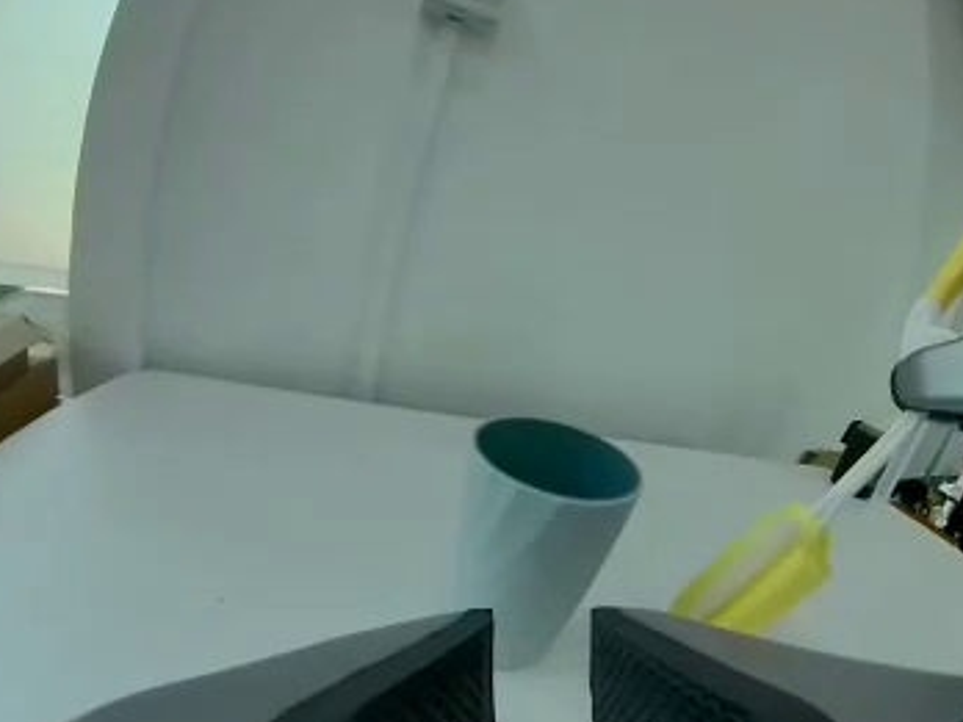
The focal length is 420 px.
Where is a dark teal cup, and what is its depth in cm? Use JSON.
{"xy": [552, 532], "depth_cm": 15.9}
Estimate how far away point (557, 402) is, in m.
0.586
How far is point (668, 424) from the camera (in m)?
0.675
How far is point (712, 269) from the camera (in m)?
0.589
